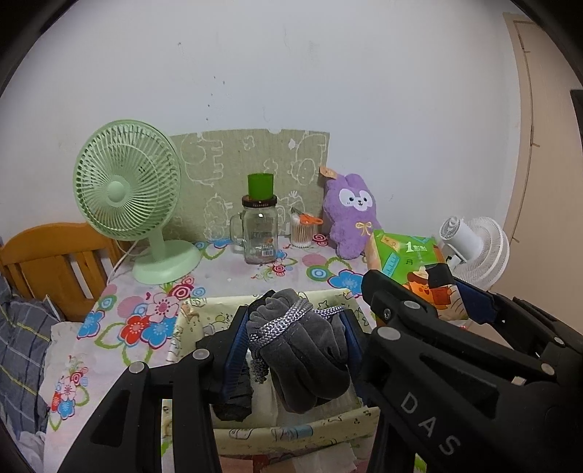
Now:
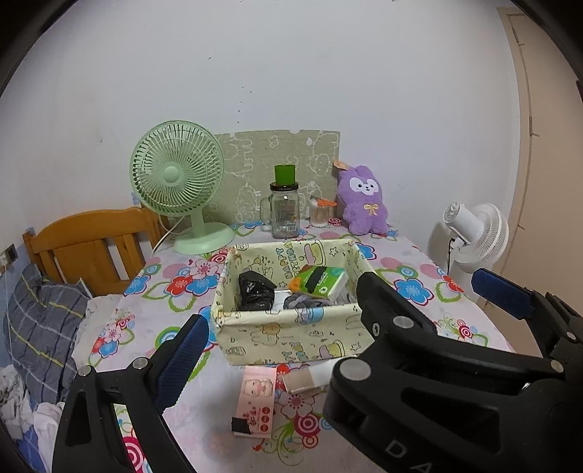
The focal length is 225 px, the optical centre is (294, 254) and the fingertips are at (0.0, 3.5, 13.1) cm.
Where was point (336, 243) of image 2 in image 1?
[326, 296]
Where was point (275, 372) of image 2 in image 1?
[250, 463]
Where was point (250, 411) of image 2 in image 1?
out of view
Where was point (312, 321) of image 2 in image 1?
[296, 434]
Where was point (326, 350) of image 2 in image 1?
[314, 445]
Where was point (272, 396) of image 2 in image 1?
out of view
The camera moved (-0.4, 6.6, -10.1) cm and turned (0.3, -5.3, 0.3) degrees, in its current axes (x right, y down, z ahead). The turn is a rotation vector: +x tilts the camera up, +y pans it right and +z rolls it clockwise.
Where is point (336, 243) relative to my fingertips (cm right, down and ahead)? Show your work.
Match in image 1: (326, 296)
Lens distortion: small
With the camera's turn undone = (326, 296) rotated by (-0.3, 5.3, -0.3) degrees = (348, 298)
Disparity in y = 298 - 243 = 55 px
Pixels from centre = 298 - 254 = 44 px
Depth = (focal length * move down - pixels from centre * move ahead) / disparity = (225 * 6.6 - 44 * (-10.1)) / 55 = (1485 - (-444.4)) / 55 = 1929.4 / 55 = 35.1 cm
Right of the camera = (x - centre x) * depth / focal length = (336 - 294) * 35.1 / 225 = 6.6 cm
Down from the camera = (y - centre y) * depth / focal length = (243 - 254) * 35.1 / 225 = -1.7 cm
From the fingertips = (right, down, depth) - fingertips = (6.6, -1.7, 35.1) - (0.0, 3.5, 13.1) = (6.6, -5.2, 22.0) cm
Would closing now pinch that exact spot? no
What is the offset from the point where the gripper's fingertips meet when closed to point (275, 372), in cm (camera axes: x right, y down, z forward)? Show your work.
Match in image 1: (250, 463)
Lens distortion: too large to triangulate
Depth ≈ 24.8 cm
Right of the camera ≈ -2.3 cm
Down from the camera ≈ 14.5 cm
From the fingertips = (right, down, depth) - fingertips = (-2.3, 14.5, 24.8) - (0.0, 3.5, 13.1) = (-2.3, 11.0, 11.7) cm
Would closing now pinch that exact spot? no
